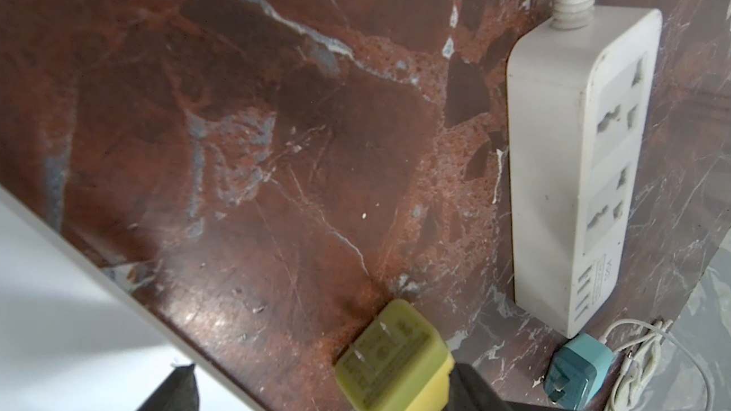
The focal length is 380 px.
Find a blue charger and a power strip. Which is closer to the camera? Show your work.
Blue charger: pixel (579, 369), depth ~ 28.5 cm
Power strip: pixel (550, 161), depth ~ 15.6 cm
Depths: 15.6 < 28.5
Closer to the camera: power strip
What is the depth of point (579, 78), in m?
0.13
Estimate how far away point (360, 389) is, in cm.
14.4
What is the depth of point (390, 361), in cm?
14.4
